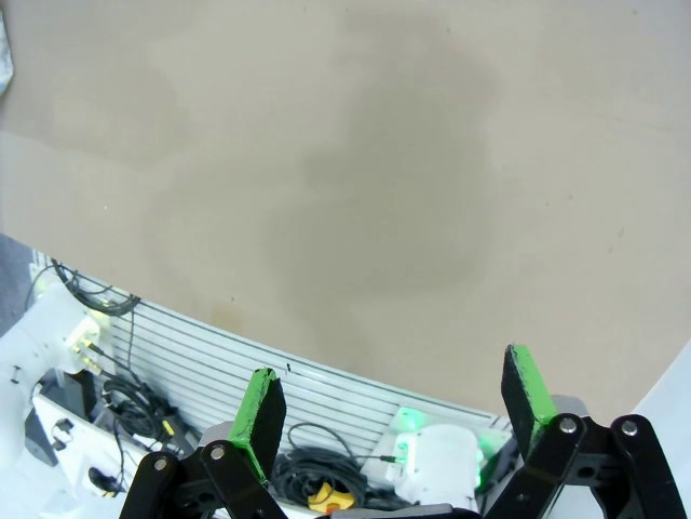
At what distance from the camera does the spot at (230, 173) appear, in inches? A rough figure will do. 15 inches
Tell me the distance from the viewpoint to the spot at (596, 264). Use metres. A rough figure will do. 0.37 metres
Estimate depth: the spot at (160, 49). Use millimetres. 327 millimetres
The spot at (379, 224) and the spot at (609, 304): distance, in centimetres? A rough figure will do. 29 centimetres
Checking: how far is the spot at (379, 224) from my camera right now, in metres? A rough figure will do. 0.39 metres
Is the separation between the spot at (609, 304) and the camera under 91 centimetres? yes
